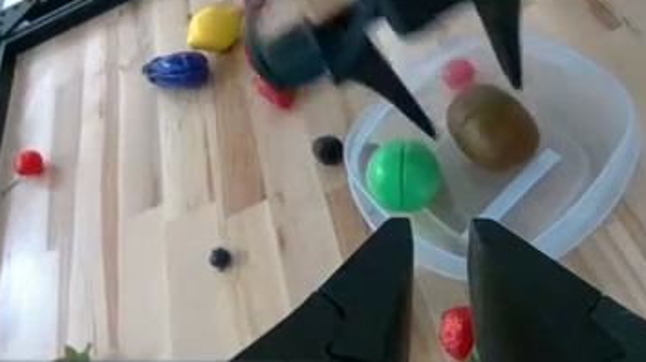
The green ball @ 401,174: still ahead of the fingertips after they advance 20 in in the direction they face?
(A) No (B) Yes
A
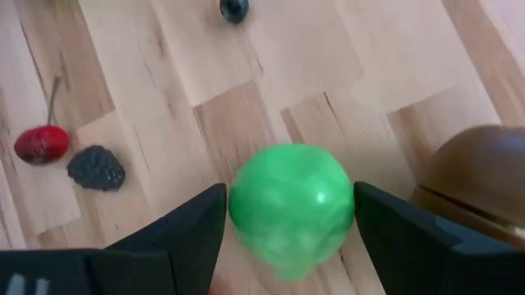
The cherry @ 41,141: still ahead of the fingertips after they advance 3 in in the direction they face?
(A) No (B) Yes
A
